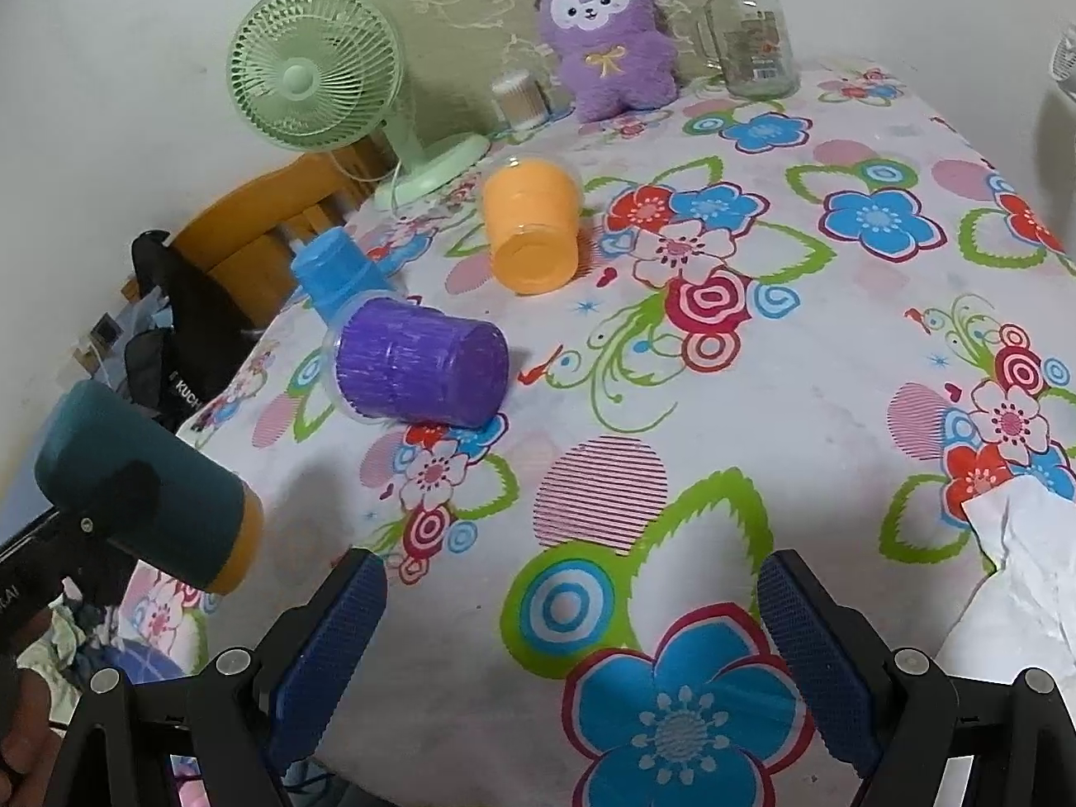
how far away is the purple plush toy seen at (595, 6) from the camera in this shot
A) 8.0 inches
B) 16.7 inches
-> B
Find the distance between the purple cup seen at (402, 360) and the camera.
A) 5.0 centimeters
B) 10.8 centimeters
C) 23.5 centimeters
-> C
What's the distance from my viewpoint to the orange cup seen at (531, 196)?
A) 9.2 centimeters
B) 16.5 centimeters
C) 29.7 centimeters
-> C
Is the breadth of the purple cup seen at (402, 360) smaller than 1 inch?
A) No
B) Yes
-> A
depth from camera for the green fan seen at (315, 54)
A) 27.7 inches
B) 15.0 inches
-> B
